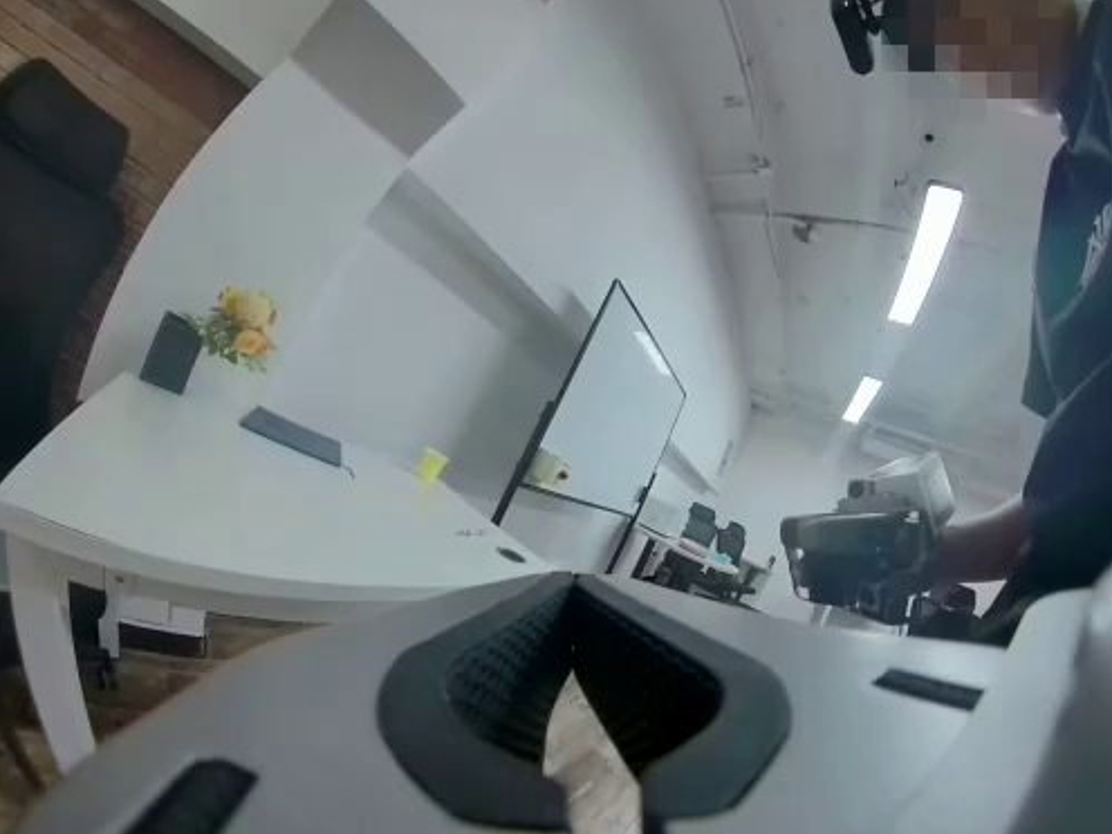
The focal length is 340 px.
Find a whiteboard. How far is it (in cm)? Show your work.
Position in the image: (619, 404)
Edges: (578, 498), (651, 334)
Size in the image = √((651 − 578)² + (498 − 334)²) = 180 px
Actual size ≈ 88.5 cm
Depth = focal length × actual size ÷ size in the image = 340 × 88.5 ÷ 180 = 167.2 cm
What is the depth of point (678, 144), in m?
1.699
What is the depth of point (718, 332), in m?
3.029
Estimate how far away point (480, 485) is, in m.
1.468
